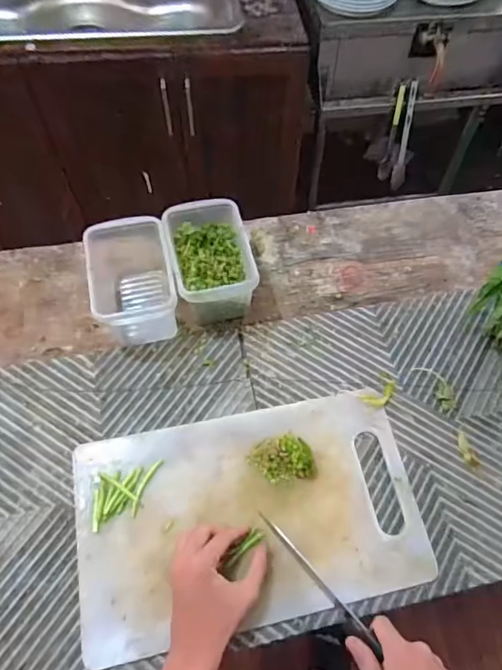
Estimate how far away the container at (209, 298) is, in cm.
71.8
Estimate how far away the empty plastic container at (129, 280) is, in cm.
69.8
